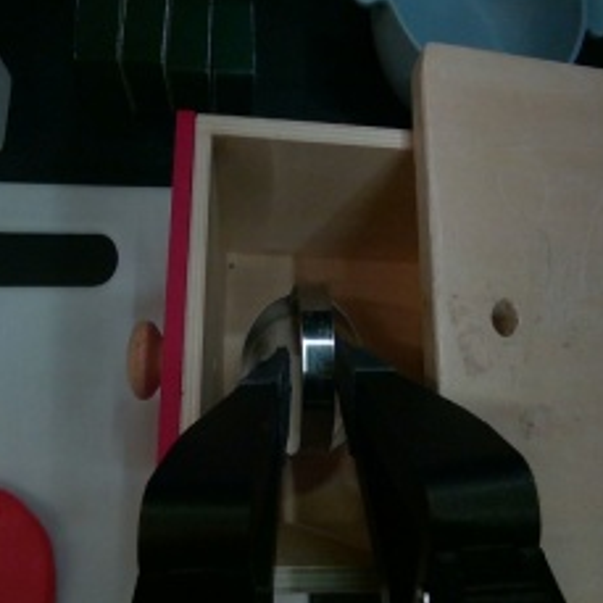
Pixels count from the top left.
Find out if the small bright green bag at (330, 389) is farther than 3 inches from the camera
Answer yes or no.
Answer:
I don't see the small bright green bag anywhere in the frame.
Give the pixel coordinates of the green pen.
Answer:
No green pen in view, so I can't say.
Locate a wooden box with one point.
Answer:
(520, 272)
